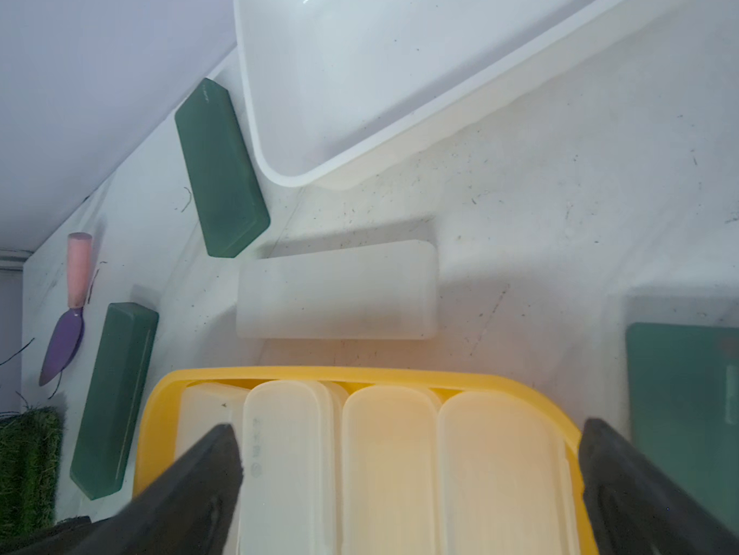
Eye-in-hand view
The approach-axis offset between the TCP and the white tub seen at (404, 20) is 31.3cm.
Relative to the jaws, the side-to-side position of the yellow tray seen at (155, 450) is 21.3cm to the left.
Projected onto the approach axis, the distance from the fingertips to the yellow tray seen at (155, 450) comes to 13.7cm.
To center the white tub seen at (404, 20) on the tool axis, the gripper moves 0.2cm to the left and 10.1cm up.
